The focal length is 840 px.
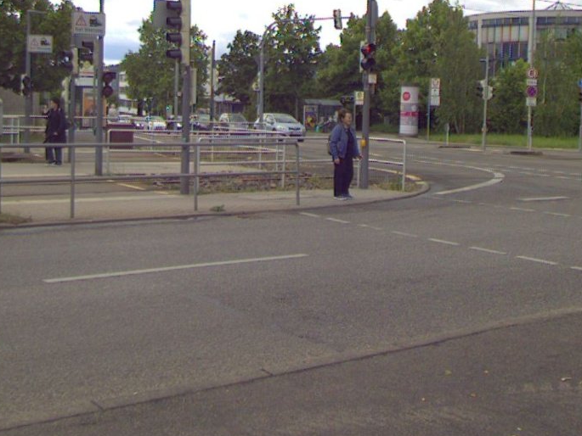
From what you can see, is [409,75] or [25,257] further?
[409,75]

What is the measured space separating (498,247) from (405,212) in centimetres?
301

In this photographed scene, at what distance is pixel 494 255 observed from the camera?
29.6 feet

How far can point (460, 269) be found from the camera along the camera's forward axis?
822cm

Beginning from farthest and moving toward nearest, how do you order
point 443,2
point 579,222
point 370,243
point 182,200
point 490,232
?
point 443,2, point 182,200, point 579,222, point 490,232, point 370,243

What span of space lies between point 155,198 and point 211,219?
245 centimetres

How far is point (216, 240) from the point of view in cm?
950

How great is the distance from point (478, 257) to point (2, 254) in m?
4.81

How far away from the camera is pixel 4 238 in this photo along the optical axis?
909 centimetres

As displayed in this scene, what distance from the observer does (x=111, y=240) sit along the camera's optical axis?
30.2ft

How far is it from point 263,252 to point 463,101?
55.0m

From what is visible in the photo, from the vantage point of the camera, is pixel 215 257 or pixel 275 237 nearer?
pixel 215 257

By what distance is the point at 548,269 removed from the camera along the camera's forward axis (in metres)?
8.32

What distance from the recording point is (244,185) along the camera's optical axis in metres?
16.0

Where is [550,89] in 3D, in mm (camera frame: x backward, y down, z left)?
(-56933, -8337, -17278)

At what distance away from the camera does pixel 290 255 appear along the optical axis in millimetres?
8704

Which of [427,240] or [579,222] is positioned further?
[579,222]

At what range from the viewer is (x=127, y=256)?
8.29m

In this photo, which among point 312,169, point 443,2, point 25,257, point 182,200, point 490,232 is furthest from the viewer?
point 443,2

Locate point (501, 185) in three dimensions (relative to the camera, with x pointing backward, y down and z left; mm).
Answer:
(-18197, -701, -4431)

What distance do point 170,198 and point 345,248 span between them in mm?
4864

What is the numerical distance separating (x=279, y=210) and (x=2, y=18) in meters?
21.4

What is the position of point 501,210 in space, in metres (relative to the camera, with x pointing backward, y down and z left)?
(-13.21, -0.14, -3.21)
